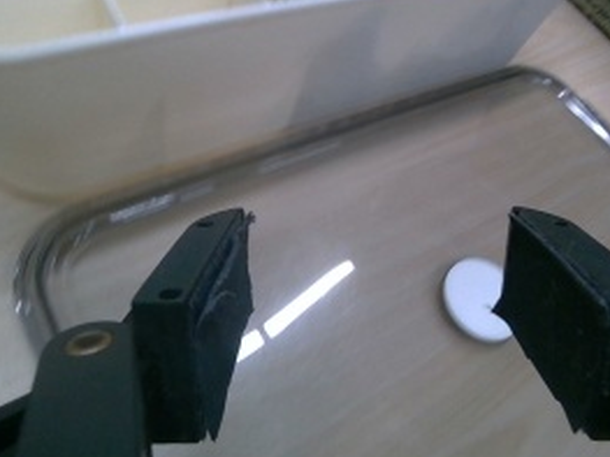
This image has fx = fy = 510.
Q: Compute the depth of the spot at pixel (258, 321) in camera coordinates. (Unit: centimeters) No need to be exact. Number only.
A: 18
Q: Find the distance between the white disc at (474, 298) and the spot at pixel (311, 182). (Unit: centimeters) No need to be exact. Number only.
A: 8
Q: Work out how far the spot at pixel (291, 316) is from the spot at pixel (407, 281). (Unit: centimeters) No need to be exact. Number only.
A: 5
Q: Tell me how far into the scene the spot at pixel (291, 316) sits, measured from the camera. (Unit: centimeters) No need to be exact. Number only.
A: 19
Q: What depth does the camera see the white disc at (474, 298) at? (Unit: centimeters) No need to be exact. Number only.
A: 20
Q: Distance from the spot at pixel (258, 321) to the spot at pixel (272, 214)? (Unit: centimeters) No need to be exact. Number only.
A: 5
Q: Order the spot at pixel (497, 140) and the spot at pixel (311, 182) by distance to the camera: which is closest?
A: spot at pixel (311, 182)
